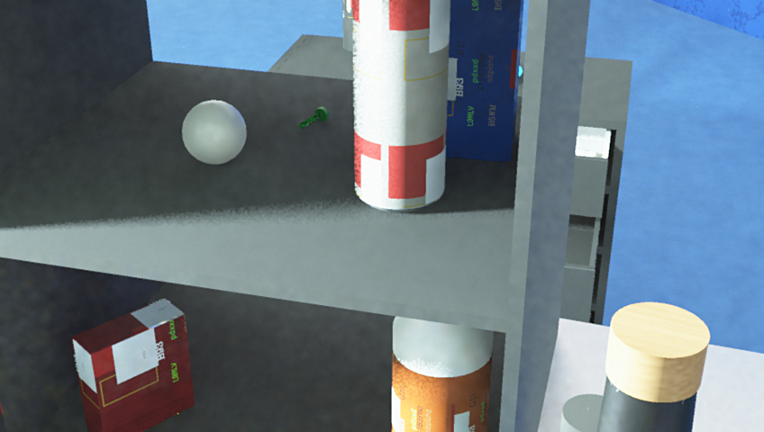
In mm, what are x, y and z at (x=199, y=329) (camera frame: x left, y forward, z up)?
(146, 836, -91)

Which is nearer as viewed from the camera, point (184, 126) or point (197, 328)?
point (184, 126)

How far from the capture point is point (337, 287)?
0.532 metres

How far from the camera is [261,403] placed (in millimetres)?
755

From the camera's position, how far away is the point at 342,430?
0.729 m

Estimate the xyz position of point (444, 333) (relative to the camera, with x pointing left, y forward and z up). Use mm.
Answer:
(-37, 623, -70)

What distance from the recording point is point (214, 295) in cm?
88.0

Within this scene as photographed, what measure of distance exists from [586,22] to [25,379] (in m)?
0.448

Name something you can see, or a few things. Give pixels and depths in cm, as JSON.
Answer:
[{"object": "ball", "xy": [213, 132], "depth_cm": 63.4}, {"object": "box", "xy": [134, 369], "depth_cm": 70.1}]

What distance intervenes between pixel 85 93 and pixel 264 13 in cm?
369.3

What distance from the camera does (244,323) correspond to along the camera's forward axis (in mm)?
844

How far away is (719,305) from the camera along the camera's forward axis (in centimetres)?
240.9

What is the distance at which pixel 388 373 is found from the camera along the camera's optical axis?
30.92 inches

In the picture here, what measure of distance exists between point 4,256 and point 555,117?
308 millimetres

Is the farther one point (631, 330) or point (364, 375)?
point (364, 375)

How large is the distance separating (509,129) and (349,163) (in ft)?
0.337

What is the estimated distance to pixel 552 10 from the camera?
454mm
